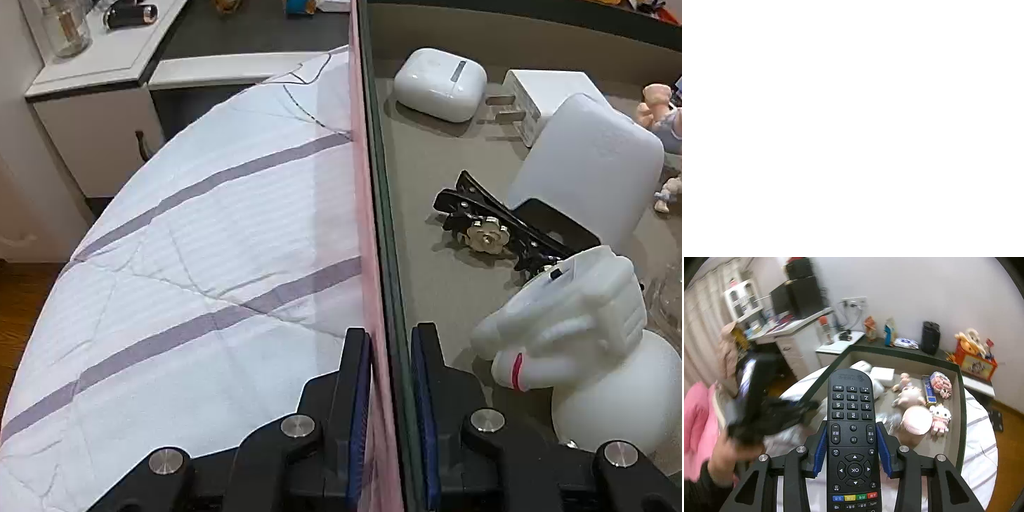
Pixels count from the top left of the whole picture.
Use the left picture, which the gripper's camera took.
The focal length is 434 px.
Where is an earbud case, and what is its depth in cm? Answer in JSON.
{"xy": [439, 83], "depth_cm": 19.6}
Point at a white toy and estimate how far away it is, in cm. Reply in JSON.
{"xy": [593, 350], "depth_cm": 10.5}
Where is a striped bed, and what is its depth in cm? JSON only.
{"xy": [200, 273], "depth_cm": 15.1}
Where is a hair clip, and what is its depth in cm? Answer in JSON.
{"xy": [494, 234], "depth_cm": 15.6}
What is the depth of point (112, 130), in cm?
74.7
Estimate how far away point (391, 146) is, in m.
0.190
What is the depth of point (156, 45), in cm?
70.4
